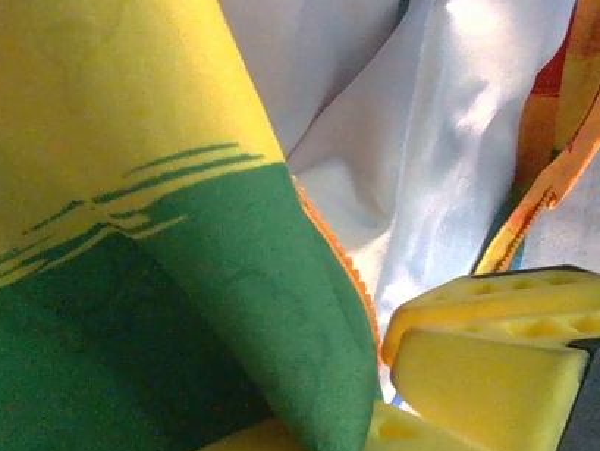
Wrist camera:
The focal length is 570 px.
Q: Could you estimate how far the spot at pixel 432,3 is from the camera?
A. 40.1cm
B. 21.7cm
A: B. 21.7cm
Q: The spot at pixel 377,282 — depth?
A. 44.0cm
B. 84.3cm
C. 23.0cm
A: C. 23.0cm
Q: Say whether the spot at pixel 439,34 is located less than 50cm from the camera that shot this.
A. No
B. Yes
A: B. Yes
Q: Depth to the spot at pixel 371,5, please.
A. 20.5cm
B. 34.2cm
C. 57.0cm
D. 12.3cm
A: A. 20.5cm
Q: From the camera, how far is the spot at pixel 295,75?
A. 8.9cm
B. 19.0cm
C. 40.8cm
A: B. 19.0cm
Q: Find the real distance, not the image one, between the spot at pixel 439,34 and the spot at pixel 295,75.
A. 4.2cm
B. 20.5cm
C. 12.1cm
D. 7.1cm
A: D. 7.1cm
